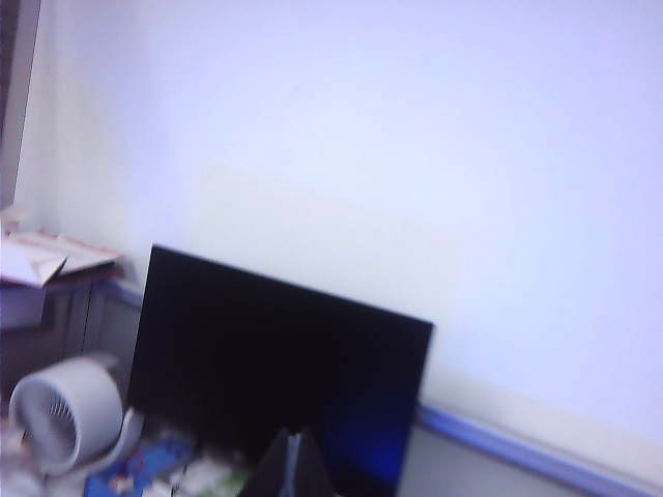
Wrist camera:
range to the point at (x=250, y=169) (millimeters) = 882
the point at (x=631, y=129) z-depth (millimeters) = 635
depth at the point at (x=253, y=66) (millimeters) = 869
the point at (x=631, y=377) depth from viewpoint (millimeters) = 654
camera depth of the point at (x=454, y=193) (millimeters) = 733
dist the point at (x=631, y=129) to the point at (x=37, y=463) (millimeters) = 1156
